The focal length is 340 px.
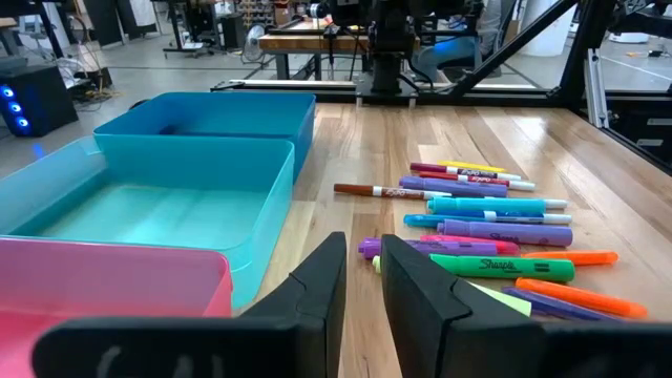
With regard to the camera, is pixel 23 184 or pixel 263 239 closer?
pixel 263 239

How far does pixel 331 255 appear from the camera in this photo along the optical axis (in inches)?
3.42

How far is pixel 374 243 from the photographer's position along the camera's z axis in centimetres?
31.1

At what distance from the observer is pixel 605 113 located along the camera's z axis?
601mm

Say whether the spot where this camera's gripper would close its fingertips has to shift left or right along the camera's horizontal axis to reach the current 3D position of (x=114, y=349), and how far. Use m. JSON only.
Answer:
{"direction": "left", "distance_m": 0.034}

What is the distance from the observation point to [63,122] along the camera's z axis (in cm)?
284.6

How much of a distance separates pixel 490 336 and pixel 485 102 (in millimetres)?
736

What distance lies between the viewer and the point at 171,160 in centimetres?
39.9

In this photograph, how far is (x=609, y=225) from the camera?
356 mm

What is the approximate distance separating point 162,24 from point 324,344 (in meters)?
6.299

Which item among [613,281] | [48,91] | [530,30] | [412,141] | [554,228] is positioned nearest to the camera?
[613,281]

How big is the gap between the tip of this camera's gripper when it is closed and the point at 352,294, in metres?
0.179

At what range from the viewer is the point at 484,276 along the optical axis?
28.6 cm

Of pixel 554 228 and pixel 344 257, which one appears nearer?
pixel 344 257

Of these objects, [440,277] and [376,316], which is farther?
[376,316]

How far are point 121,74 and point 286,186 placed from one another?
4.784m

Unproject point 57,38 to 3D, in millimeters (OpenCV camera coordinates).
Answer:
(-2929, -1602, 3502)

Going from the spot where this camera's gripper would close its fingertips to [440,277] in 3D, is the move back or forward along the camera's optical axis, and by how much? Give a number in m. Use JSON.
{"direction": "back", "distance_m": 0.035}

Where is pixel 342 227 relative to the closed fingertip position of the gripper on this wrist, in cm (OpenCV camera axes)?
(-0.6, 1.7, 24.4)

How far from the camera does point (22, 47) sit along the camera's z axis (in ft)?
11.255

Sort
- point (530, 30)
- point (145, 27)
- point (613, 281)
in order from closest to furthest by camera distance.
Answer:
point (613, 281), point (530, 30), point (145, 27)

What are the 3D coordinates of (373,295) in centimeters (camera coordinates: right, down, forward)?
(2.8, 8.4, 27.5)

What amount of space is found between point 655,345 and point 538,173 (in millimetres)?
482

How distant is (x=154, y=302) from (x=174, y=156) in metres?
0.204

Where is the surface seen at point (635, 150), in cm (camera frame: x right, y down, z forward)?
(45.4, -6.3, 51.3)

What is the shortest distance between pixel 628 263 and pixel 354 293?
0.255m

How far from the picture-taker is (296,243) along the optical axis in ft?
1.087
